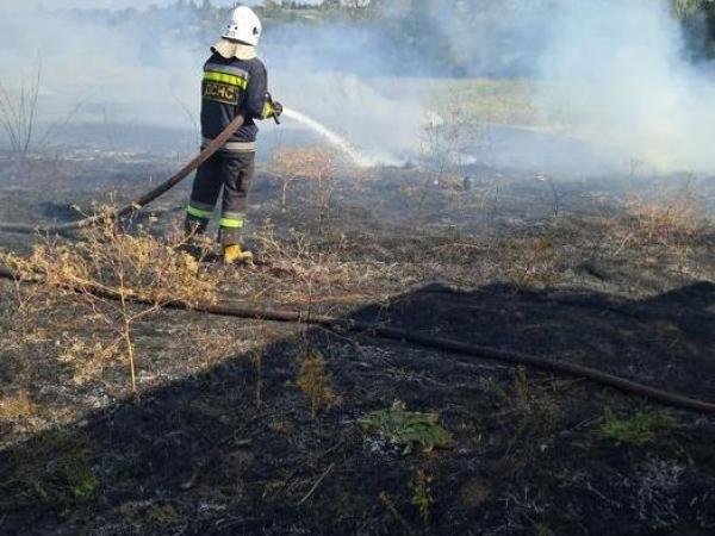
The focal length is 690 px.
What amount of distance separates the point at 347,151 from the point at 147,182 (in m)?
3.79

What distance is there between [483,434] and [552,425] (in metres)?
0.31

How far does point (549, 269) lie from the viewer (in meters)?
5.18

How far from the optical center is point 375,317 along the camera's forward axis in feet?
13.7

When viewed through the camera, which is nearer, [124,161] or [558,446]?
[558,446]

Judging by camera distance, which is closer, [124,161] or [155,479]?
[155,479]

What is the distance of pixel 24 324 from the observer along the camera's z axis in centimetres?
390

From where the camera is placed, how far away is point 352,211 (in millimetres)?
6918

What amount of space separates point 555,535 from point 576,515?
0.15 meters

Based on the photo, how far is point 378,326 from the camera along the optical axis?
12.9ft

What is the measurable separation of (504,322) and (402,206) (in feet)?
10.8

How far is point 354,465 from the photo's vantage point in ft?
9.04

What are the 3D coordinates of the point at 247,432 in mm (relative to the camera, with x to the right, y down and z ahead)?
(-473, 709, 2961)

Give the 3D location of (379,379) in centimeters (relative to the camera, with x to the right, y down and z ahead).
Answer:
(11, 55, 338)

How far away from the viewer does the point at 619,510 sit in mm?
2504

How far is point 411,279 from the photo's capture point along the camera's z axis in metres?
4.98

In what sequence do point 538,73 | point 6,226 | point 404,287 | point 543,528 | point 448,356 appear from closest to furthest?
1. point 543,528
2. point 448,356
3. point 404,287
4. point 6,226
5. point 538,73

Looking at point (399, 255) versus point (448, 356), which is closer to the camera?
point (448, 356)

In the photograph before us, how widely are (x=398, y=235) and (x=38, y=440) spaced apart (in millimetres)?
3769

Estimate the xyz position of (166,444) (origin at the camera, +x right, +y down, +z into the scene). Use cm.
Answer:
(-79, 74, 286)

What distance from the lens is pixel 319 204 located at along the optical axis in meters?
7.08

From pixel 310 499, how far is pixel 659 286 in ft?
11.5

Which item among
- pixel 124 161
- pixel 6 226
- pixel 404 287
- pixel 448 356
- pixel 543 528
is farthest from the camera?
pixel 124 161
